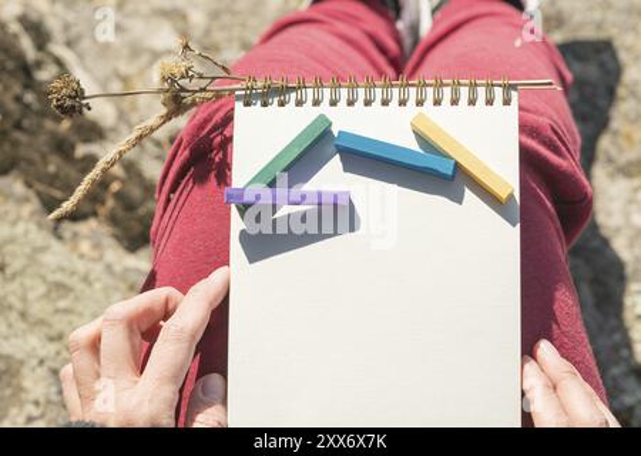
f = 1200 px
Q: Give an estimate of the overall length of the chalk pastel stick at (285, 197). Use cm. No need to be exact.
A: 6 cm
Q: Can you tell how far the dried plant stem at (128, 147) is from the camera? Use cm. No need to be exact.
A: 64 cm
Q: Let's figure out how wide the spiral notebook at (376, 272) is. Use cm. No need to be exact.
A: 15 cm
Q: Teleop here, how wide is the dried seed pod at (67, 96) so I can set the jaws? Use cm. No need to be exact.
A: 2 cm
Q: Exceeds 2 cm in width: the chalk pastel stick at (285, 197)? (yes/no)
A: no
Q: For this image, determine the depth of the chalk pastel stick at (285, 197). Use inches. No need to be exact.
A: 24 in
